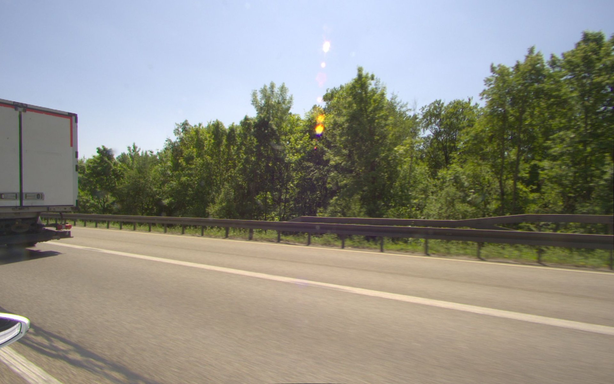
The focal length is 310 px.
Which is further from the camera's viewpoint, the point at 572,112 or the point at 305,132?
the point at 305,132

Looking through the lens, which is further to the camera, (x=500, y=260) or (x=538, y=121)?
(x=538, y=121)

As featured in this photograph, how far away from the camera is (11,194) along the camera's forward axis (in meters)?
7.77

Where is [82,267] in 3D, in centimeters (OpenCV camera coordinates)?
(-499, 149, 697)

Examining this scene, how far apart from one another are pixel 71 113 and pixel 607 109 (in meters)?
19.5

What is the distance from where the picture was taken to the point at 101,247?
9856mm

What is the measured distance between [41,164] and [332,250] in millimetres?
7859

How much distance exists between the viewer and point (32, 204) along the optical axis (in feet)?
26.4

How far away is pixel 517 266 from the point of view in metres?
7.18

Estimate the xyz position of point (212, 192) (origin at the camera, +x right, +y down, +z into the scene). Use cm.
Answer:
(-749, -42, 2476)

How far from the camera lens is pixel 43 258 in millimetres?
8062

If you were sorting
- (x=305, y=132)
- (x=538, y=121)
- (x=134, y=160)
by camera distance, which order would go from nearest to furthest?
(x=538, y=121), (x=305, y=132), (x=134, y=160)

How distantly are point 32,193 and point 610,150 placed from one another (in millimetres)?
19575

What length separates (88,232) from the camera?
14.4 meters

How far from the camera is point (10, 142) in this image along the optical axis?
7.71 meters

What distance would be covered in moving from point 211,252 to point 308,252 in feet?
9.23

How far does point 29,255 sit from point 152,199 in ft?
77.0

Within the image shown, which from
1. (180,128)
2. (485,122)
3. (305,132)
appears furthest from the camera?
(180,128)

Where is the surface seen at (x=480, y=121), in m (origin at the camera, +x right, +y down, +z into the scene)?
(9.12, -3.84, 16.50)

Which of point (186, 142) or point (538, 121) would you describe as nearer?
point (538, 121)

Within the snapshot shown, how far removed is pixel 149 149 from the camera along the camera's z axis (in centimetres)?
2749

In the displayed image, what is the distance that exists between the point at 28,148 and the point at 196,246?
4.93 meters

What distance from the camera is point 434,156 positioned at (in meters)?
43.3
